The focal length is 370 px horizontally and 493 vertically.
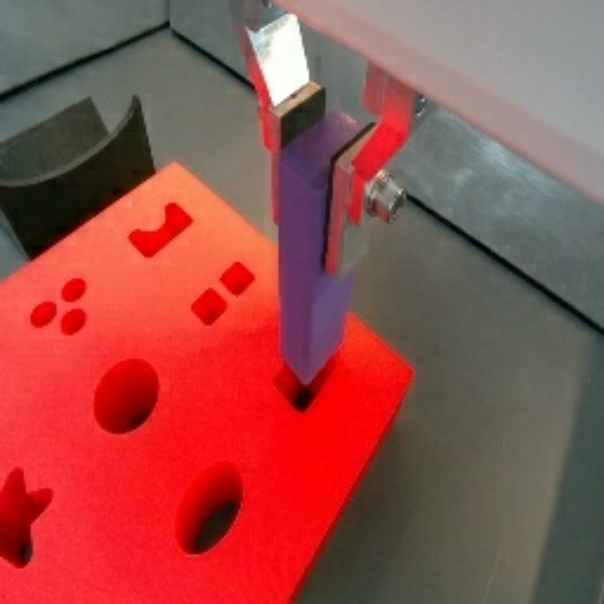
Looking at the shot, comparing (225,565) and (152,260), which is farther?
(152,260)

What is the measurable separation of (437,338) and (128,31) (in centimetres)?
50.2

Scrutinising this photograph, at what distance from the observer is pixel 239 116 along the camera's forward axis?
1.403 feet

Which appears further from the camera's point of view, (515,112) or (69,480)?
(69,480)

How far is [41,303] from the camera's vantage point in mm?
230

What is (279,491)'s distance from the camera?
0.184m

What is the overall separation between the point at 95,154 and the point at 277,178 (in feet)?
0.745

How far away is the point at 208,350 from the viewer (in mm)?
220

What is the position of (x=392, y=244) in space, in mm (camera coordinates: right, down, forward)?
(90, -42, 340)

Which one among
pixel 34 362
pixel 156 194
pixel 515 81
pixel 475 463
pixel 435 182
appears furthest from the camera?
pixel 435 182

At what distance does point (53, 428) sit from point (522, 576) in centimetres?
27.2

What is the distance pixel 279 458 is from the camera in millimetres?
191

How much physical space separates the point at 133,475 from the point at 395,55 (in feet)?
0.590

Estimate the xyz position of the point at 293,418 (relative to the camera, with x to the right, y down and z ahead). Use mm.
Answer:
(-1, 47, 202)

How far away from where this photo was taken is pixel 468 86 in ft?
0.218

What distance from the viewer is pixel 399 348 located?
0.942ft

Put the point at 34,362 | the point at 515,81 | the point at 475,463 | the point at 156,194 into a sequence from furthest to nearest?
1. the point at 156,194
2. the point at 475,463
3. the point at 34,362
4. the point at 515,81

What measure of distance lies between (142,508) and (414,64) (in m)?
0.179

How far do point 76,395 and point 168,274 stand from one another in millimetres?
78

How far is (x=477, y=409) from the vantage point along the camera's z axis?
0.266 metres

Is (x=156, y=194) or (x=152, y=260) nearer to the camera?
(x=152, y=260)

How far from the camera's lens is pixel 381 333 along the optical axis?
0.293 meters

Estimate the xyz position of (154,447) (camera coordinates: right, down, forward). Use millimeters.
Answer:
(-73, 55, 190)
